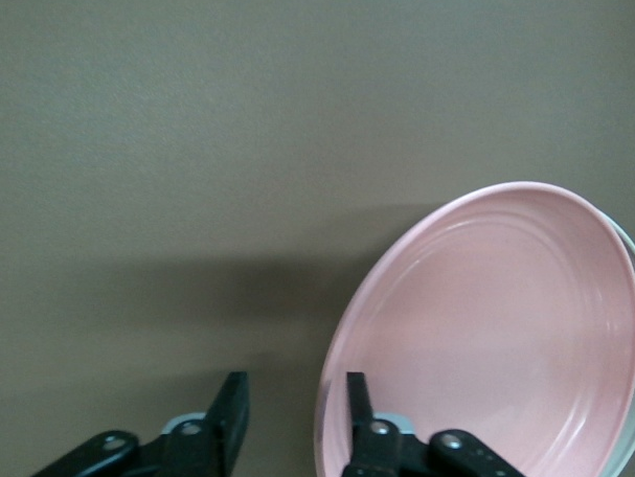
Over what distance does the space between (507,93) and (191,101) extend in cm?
16.2

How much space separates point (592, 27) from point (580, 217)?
0.374ft

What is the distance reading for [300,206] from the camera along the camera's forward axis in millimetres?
196

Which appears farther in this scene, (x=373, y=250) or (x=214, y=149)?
(x=373, y=250)

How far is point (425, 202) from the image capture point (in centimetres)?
21.1

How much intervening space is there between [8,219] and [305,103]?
13.7 cm

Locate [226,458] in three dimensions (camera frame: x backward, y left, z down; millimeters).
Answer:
(-127, 29, 69)

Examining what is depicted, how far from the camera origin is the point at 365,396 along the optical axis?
13.8 centimetres

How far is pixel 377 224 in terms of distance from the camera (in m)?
0.205

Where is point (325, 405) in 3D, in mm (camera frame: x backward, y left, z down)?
(-163, -3, 68)

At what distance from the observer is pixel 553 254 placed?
0.663 feet

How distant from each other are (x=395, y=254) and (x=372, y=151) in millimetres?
57

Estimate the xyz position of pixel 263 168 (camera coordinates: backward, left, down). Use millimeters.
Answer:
(-190, 25, -32)

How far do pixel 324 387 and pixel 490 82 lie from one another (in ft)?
0.573

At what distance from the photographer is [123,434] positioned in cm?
11.3

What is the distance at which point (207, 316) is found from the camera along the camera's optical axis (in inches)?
7.49

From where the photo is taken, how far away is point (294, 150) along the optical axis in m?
0.192

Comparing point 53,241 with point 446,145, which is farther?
point 446,145

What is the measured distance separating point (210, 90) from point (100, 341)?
0.122 metres

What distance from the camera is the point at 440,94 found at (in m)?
0.206

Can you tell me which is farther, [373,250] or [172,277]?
[373,250]
